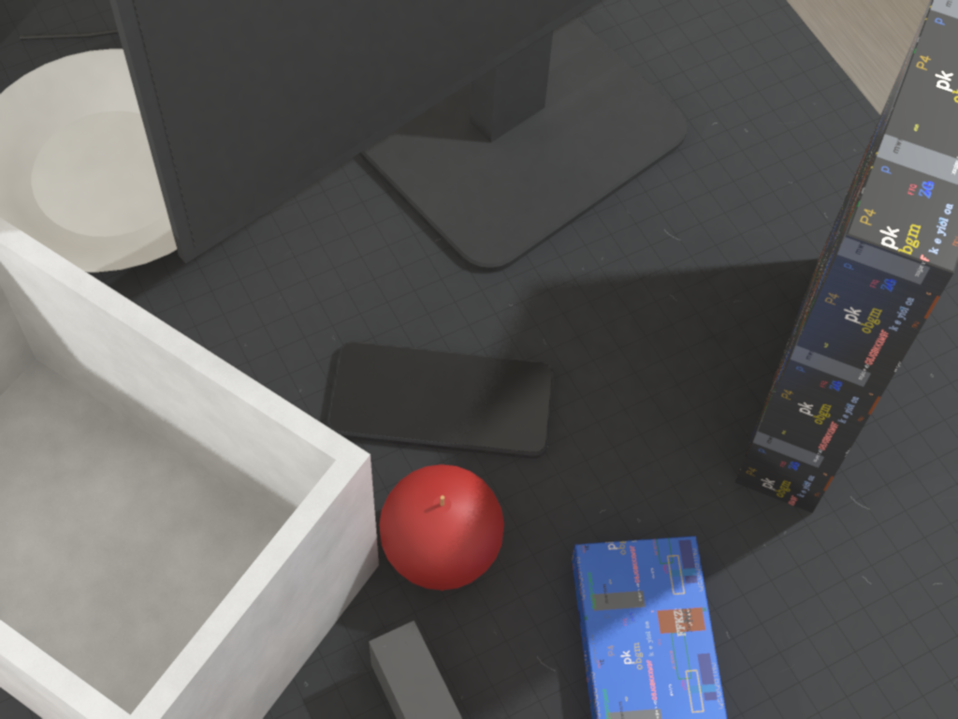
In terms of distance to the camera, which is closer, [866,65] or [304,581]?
[304,581]

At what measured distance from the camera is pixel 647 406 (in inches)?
40.31

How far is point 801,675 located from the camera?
36.74 inches

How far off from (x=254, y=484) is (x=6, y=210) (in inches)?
12.08

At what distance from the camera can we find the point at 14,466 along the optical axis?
98.3cm

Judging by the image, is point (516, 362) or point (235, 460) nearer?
point (235, 460)

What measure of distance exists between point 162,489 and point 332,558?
0.585 feet

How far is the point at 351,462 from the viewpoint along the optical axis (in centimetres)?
80.9

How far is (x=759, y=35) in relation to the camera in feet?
3.915

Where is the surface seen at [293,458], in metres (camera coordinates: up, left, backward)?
(-0.058, 0.108, -0.852)

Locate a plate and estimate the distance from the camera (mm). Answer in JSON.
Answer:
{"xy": [81, 164], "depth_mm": 1104}

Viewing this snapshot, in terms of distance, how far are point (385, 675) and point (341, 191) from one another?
0.394 metres

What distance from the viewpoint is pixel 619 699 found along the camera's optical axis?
896 millimetres

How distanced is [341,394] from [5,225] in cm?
25.5

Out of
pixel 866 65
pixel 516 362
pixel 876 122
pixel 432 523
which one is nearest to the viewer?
pixel 432 523

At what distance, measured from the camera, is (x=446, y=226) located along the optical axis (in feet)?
3.545

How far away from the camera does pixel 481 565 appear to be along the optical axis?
915 millimetres

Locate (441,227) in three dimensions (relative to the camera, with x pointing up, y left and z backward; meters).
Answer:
(0.097, 0.028, -1.079)
